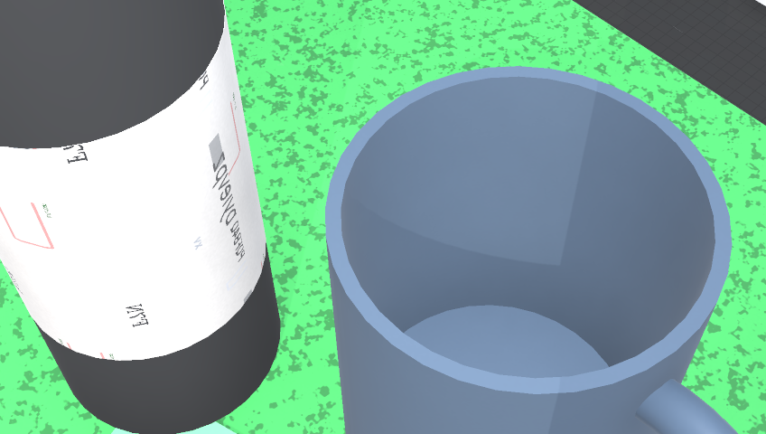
At what distance from the camera does the point at (599, 181) appear?
24.1 centimeters

How far is the point at (331, 226) from where the picture was taken?
20.2 centimeters

Which one is deeper in the image, the point at (27, 321) or the point at (685, 143)?
the point at (27, 321)

Tell me the distance from the viewpoint to the point at (557, 150).
24.0 centimeters

From the camera, how far is the point at (576, 117)?
22.9 centimeters

How far apart are the point at (685, 143) and the point at (27, 321) in real space, point to point?
18.7 centimeters

